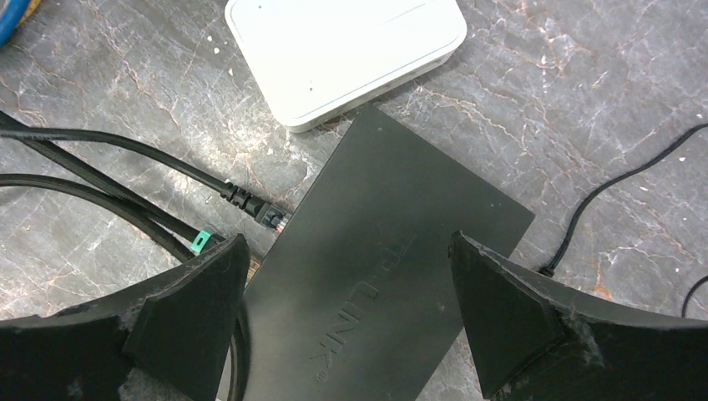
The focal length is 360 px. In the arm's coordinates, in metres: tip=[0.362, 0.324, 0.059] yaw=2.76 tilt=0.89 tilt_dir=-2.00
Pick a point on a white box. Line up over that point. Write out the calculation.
White box: pixel (332, 50)
Spot straight below the gripper: (346, 237)
Gap right in the picture: about -0.006 m
Gap up in the picture: about 0.089 m
Picture right, in the arm's axes = (cos(yaw), sin(yaw)) = (cos(2.76), sin(2.76)) = (-0.928, 0.372)
Picture up, in the arm's axes = (-sin(yaw), cos(yaw)) = (-0.372, -0.928)
Move = gap right * picture right + gap up * picture up = -0.006 * (-0.928, 0.372) + 0.089 * (-0.372, -0.928) = (-0.028, -0.085) m
New position = tip + move = (0.362, 0.324) + (-0.028, -0.085) = (0.334, 0.239) m
Length of the move = sqrt((-0.028)^2 + (-0.085)^2) = 0.089 m
Lined up already (within 0.02 m)? 0.089 >= 0.02, so no
